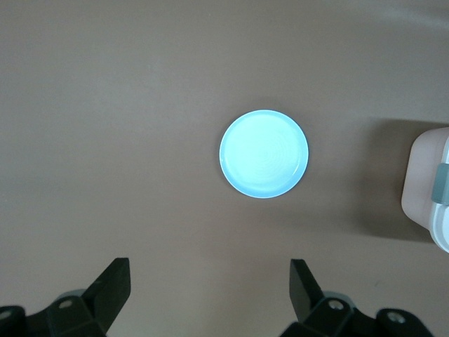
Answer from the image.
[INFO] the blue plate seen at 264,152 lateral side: right
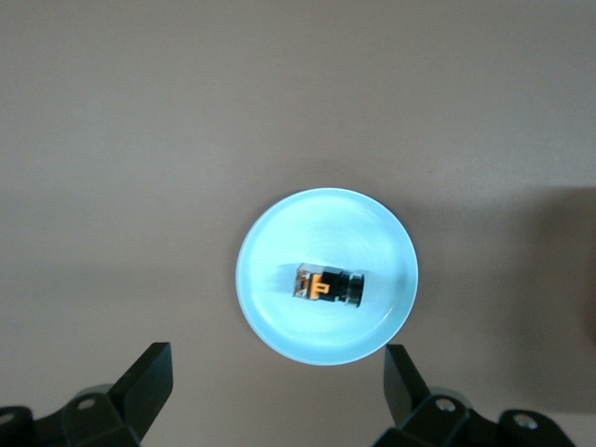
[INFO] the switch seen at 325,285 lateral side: right
